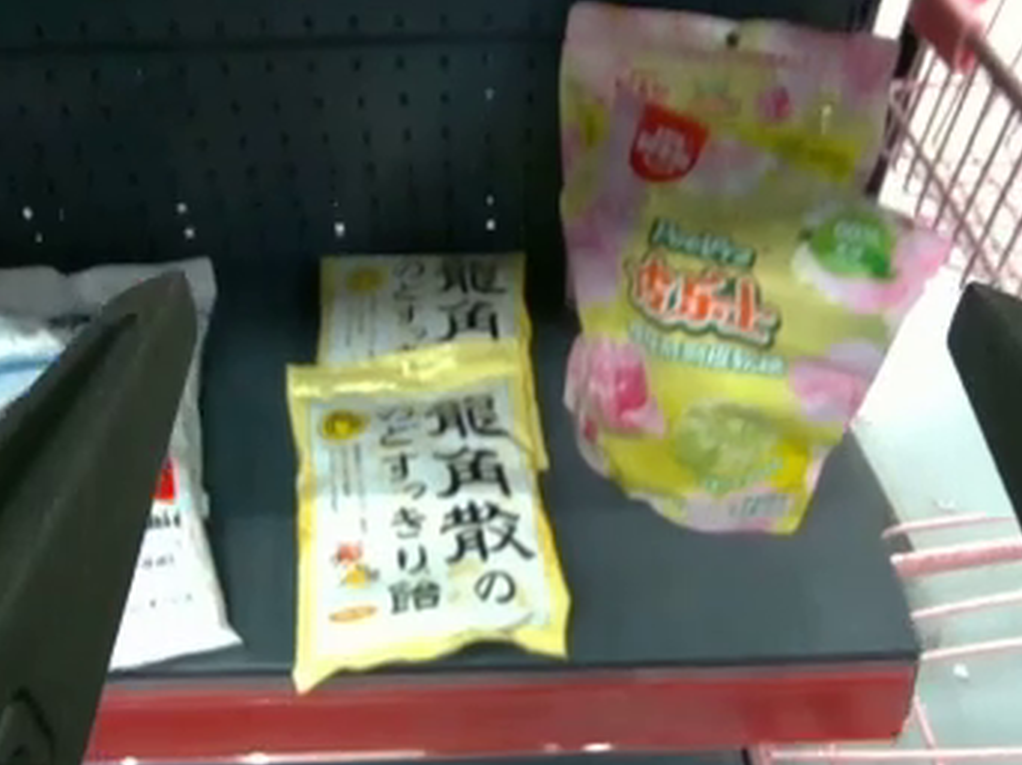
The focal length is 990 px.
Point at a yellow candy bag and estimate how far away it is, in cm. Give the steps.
Location: (425, 542)
Endpoints: (301, 526), (535, 496)
Apparent size = √((535 − 301)² + (526 − 496)²) = 236 px
Real size ≈ 11.3 cm
Distance = focal length × real size ÷ apparent size = 990 × 11.3 ÷ 236 = 47.4 cm
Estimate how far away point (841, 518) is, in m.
0.500
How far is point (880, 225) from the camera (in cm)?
39.9
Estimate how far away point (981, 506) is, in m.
0.988
